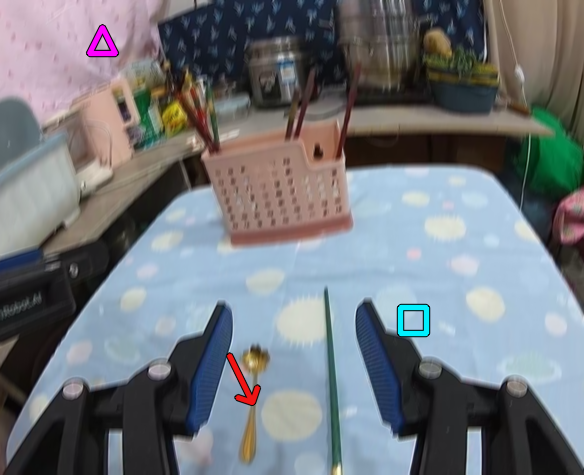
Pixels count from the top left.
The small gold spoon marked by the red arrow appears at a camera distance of 25.0 cm.
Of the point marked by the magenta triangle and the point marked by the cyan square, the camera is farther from the point marked by the magenta triangle.
